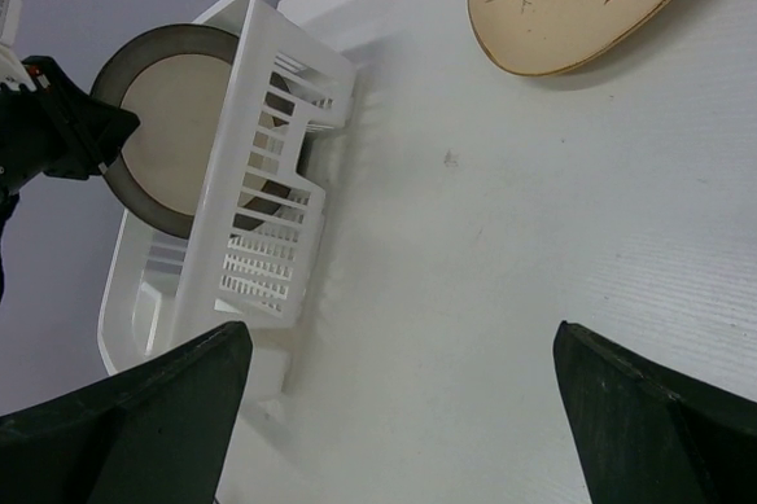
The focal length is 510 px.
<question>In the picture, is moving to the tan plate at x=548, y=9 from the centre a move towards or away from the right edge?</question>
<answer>towards</answer>
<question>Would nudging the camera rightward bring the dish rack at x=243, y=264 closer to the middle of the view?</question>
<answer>no</answer>
